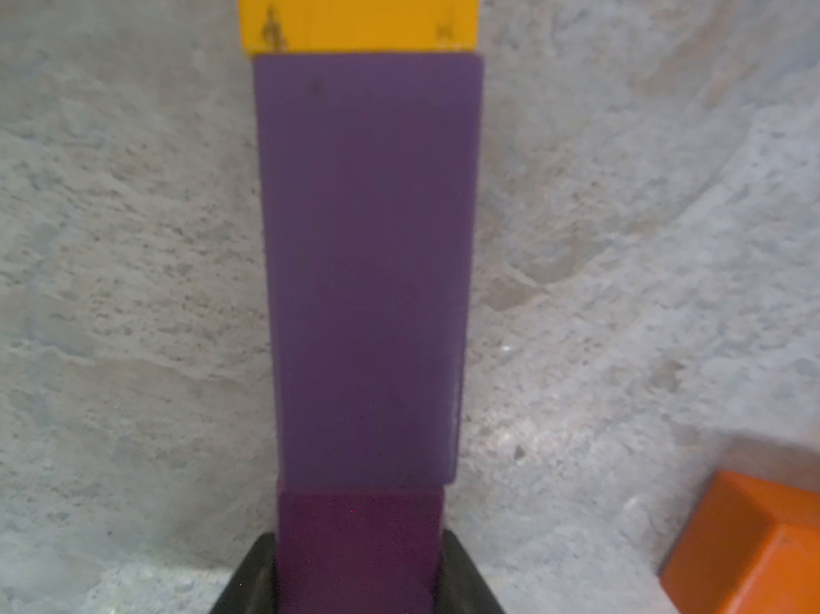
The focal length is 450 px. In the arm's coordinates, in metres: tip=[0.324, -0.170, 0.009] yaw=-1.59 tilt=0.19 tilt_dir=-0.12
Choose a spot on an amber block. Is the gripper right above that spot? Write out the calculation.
Amber block: at (801, 579)
Going straight down, the gripper lands at: (359, 546)
Error right in the image ≈ 0.078 m
Error up in the image ≈ 0.007 m (measured in the arm's xy plane; from this camera angle, the point appears below the landing spot)
Image right, in the arm's axes = (cos(yaw), sin(yaw)) = (cos(-1.59), sin(-1.59)) = (-0.019, -1.000)
Image up, in the arm's axes = (-sin(yaw), cos(yaw)) = (1.000, -0.019)
Move = error right × image right + error up × image up = 0.078 × (-0.019, -1.000) + 0.007 × (1.000, -0.019) = (0.006, -0.078) m
New position = tip + move = (0.324, -0.170) + (0.006, -0.078) = (0.330, -0.248) m
Length of the move = √(0.006² + (-0.078)²) = 0.078 m
Lined up (within 0.02 m)? 0.078 ≥ 0.02, so no
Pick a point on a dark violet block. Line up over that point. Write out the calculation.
Dark violet block: at (357, 551)
Going straight down, the gripper lands at: (359, 546)
Error right in the image ≈ -0.001 m
Error up in the image ≈ 0.014 m
Image right, in the arm's axes = (cos(yaw), sin(yaw)) = (cos(-1.59), sin(-1.59)) = (-0.019, -1.000)
Image up, in the arm's axes = (-sin(yaw), cos(yaw)) = (1.000, -0.019)
Move = error right × image right + error up × image up = -0.001 × (-0.019, -1.000) + 0.014 × (1.000, -0.019) = (0.014, 0.001) m
New position = tip + move = (0.324, -0.170) + (0.014, 0.001) = (0.338, -0.169) m
Length of the move = √(0.014² + 0.001²) = 0.014 m
Lined up before moving (within 0.02 m)? 0.014 < 0.02, so yes
